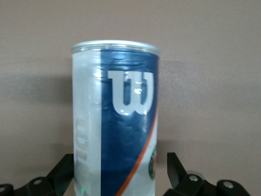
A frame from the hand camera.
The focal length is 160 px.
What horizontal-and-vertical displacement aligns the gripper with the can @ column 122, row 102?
right: 4 millimeters, up: 63 millimeters

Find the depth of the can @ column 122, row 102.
107 millimeters

